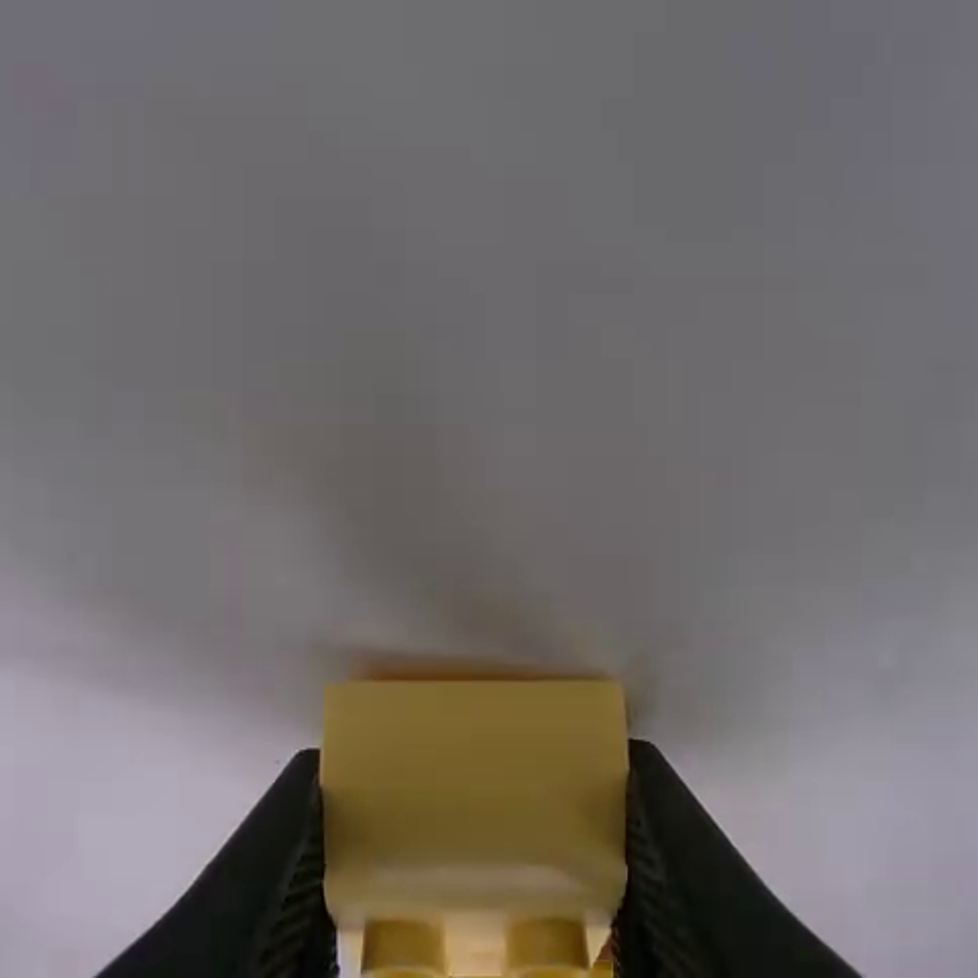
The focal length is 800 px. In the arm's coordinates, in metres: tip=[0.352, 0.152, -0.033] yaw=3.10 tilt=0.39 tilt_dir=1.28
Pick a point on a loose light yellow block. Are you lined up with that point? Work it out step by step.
Loose light yellow block: at (475, 797)
Spot straight below the gripper: (479, 791)
Error right in the image ≈ 0.000 m
Error up in the image ≈ 0.013 m
Image right, in the arm's axes = (cos(yaw), sin(yaw)) = (cos(3.10), sin(3.10)) = (-0.999, 0.042)
Image up, in the arm's axes = (-sin(yaw), cos(yaw)) = (-0.042, -0.999)
Move = error right · image right + error up · image up = 0.000 · (-0.999, 0.042) + 0.013 · (-0.042, -0.999) = (-0.001, -0.013) m
Target = tip + move = (0.352, 0.152) + (-0.001, -0.013) = (0.351, 0.139) m
Length of the move = √((-0.001)² + (-0.013)²) = 0.013 m
Lined up (within 0.02 m)? 0.013 < 0.02, so yes
